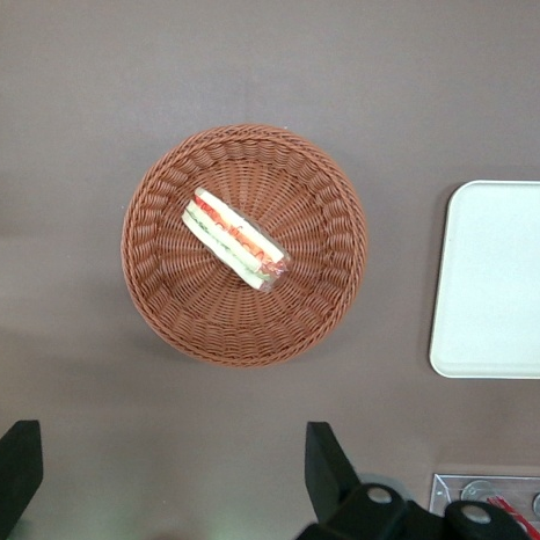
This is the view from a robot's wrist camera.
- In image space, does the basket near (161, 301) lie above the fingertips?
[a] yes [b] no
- [a] yes
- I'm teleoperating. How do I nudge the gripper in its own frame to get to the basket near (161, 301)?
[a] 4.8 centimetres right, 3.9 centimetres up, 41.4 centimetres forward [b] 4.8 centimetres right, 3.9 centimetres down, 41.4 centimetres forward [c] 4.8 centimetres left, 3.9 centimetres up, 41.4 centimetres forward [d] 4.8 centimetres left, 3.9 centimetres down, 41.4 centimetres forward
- [d] 4.8 centimetres left, 3.9 centimetres down, 41.4 centimetres forward
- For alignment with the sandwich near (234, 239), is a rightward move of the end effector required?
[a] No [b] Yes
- [b] Yes
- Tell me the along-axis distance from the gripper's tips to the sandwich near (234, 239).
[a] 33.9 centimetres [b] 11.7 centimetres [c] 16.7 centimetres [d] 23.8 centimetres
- [a] 33.9 centimetres
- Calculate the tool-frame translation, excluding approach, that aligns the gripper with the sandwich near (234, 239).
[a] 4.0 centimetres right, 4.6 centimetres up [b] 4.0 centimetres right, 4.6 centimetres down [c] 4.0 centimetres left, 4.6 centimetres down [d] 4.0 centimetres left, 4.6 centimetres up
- [a] 4.0 centimetres right, 4.6 centimetres up
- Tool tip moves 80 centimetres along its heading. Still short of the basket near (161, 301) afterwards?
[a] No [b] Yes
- [a] No
